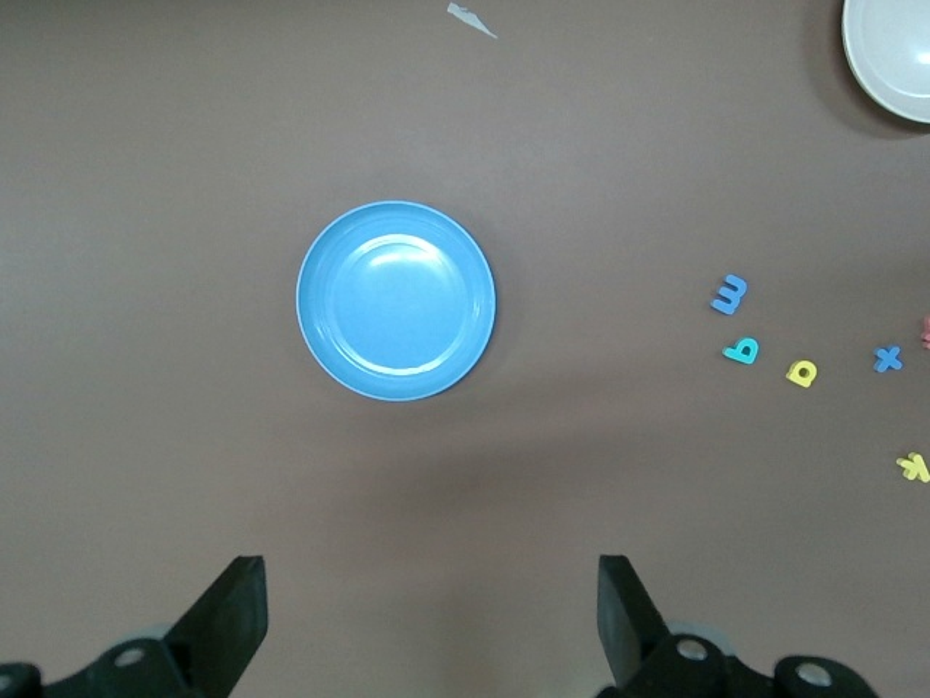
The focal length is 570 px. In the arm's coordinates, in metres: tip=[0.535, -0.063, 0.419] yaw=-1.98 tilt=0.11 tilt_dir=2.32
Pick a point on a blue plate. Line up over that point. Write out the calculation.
Blue plate: pixel (395, 284)
Where the gripper would land: (477, 340)
Gap right in the picture: about -0.082 m
Gap up in the picture: about 0.056 m
Picture right, in the arm's axes = (cos(yaw), sin(yaw)) = (cos(-1.98), sin(-1.98)) = (-0.398, -0.917)
Picture up, in the arm's axes = (-sin(yaw), cos(yaw)) = (0.917, -0.398)
Move = gap right * picture right + gap up * picture up = -0.082 * (-0.398, -0.917) + 0.056 * (0.917, -0.398) = (0.084, 0.053) m
Target = tip + move = (0.535, -0.063) + (0.084, 0.053) = (0.619, -0.010) m
Length of the move = sqrt(0.084^2 + 0.053^2) = 0.099 m
Lined up before the move (within 0.02 m)? 0.099 >= 0.02, so no
